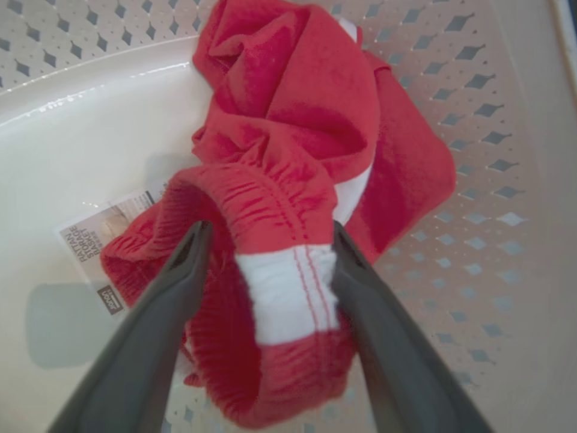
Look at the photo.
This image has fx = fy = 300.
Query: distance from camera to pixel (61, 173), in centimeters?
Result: 15.2 cm.
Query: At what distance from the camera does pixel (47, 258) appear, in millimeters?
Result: 153 mm.
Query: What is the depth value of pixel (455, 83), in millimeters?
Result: 119 mm.
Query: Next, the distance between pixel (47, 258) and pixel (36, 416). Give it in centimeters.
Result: 9.1 cm.
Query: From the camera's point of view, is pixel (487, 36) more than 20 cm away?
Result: No.
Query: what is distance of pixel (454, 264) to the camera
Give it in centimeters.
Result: 14.5 cm.
